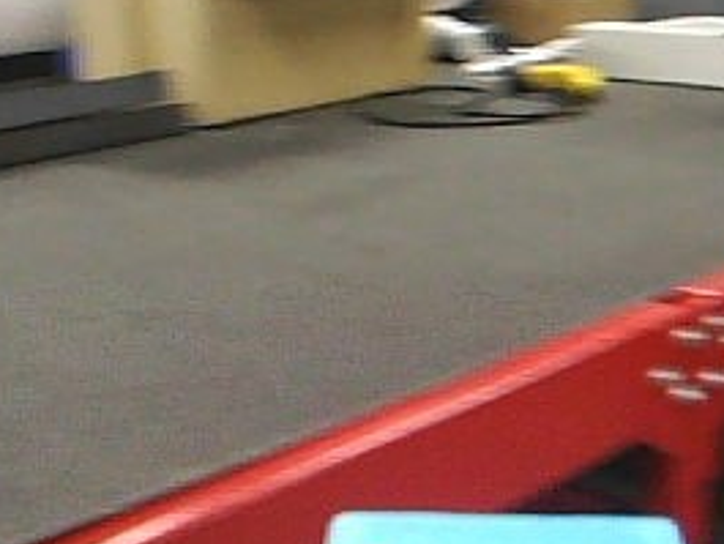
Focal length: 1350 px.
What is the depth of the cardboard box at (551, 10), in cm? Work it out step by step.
True size ≈ 25.0 cm
Edge pixels: (484, 10), (635, 10)
Apparent size = 635 − 484 = 151 px
Distance from the camera = focal length × true size / apparent size = 1350 × 25.0 / 151 = 223.5 cm
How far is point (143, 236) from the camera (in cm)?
127.5
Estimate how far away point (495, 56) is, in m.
2.094
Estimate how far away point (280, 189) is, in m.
1.427
